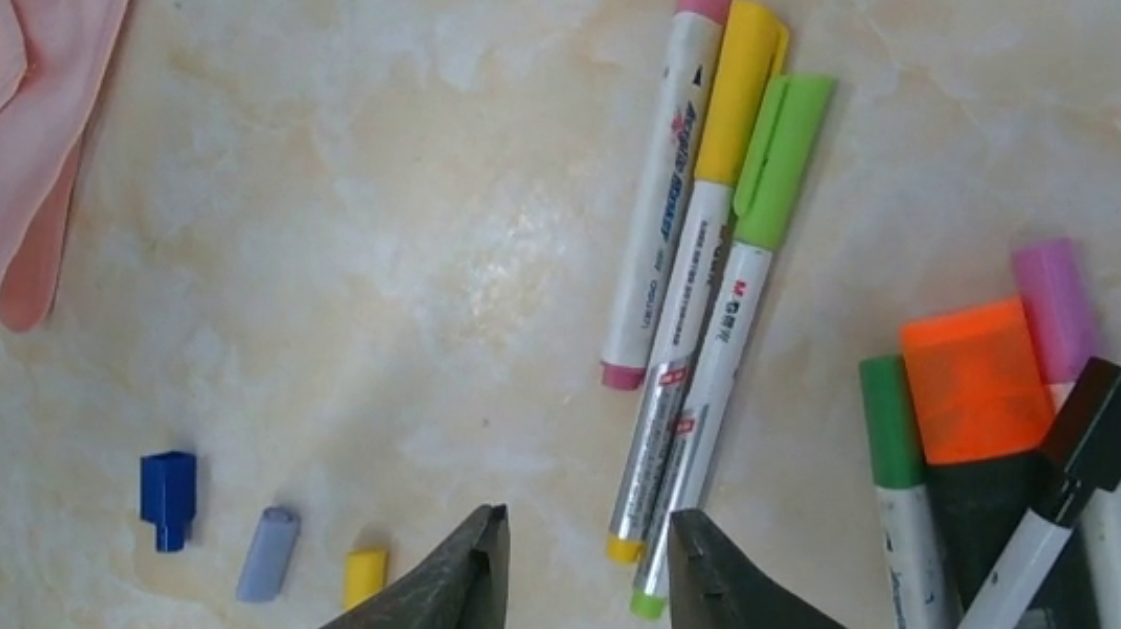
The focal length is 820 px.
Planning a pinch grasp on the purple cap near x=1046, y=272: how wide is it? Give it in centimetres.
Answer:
Best guess: 1.4 centimetres.
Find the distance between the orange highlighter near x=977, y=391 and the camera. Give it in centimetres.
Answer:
It's roughly 17.5 centimetres from the lens.
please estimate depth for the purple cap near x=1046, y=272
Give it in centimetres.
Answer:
It's roughly 17.3 centimetres from the lens.
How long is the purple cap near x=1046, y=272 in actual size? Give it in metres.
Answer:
Somewhere around 0.029 metres.
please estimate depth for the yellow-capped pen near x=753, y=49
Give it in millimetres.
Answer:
Approximately 189 millimetres.
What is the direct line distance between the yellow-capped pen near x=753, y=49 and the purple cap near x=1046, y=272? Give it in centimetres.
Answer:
About 8.2 centimetres, straight-line.
